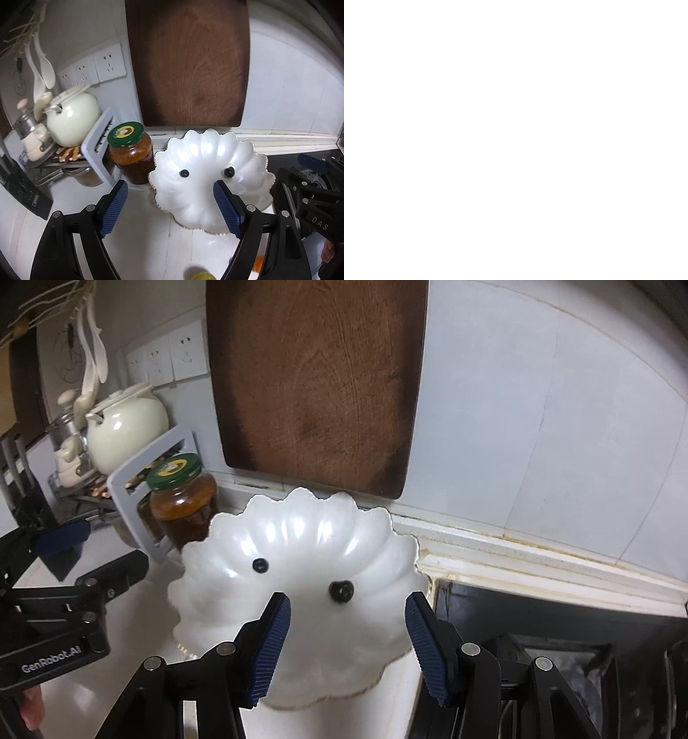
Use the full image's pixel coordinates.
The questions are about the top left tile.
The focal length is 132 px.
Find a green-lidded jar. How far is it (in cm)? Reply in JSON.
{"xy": [131, 153], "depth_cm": 25.8}
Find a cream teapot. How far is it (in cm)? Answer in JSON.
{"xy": [73, 118], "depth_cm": 22.7}
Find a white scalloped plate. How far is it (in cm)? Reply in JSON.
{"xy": [200, 149], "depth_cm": 37.0}
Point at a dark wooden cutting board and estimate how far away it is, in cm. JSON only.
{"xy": [189, 64], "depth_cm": 24.1}
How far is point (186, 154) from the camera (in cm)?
35.7
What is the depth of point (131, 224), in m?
0.253
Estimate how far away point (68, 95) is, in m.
0.204
